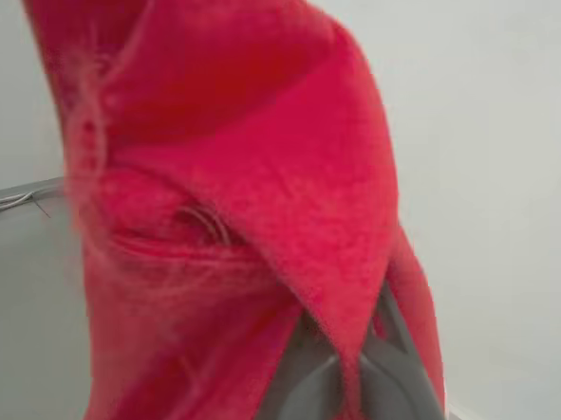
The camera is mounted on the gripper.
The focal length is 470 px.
Q1. Distance of the spot at (x=431, y=16) from camera < 8.7 inches?
Options: Yes | No
A1. No

Q2. Distance of the spot at (x=551, y=197) from camera < 10 inches?
Options: No | Yes
A2. No

Q3. Distance of the spot at (x=494, y=347) from camera < 55 inches?
Options: No | Yes
A3. Yes

Q4. Distance of the spot at (x=65, y=286) from camera < 20 inches?
Options: Yes | No
A4. No

Q5. Distance of the spot at (x=431, y=177) from camera < 10 inches?
Options: No | Yes
A5. No

Q6. Distance of the spot at (x=460, y=8) from camera < 10 inches?
Options: Yes | No
A6. No

Q7. Please report the distance between the lens and the spot at (x=13, y=406).
Options: 6.1 inches | 26.8 inches | 12.8 inches
A7. 26.8 inches

